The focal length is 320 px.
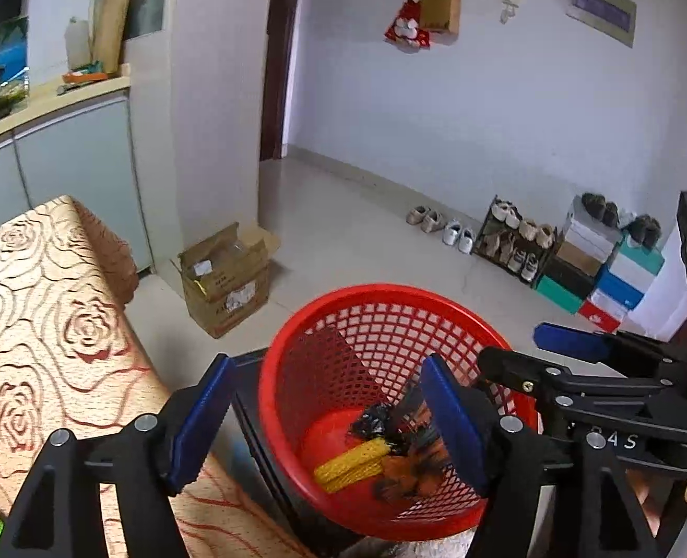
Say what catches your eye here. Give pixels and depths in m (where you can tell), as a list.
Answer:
- red mesh basket (327, 319)
- rose-pattern cloth (24, 340)
- shoe rack (514, 240): 1.463 m
- cardboard box (227, 282): 0.907 m

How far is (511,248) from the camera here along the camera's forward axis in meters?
1.484

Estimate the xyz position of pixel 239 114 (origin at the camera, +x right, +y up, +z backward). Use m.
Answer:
(-0.292, 0.475, -0.804)

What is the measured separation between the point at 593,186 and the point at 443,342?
1.629 metres

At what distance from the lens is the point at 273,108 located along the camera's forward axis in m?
1.957

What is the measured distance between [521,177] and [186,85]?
5.222ft

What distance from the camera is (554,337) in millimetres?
181

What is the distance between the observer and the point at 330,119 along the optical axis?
195.7cm

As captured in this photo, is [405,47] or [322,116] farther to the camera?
[322,116]

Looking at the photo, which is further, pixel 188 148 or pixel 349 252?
pixel 349 252

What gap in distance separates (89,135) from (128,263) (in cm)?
54.6

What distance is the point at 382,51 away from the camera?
59.83 inches

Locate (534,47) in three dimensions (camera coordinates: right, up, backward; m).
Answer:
(0.965, 1.134, -1.069)

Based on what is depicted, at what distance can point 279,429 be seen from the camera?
166 millimetres

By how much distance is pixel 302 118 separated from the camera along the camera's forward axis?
2.066 m

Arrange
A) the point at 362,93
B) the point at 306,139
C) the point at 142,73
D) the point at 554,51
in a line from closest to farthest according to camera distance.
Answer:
1. the point at 142,73
2. the point at 554,51
3. the point at 362,93
4. the point at 306,139

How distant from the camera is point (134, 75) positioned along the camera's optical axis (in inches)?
24.61

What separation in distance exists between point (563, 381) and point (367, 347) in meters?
0.219
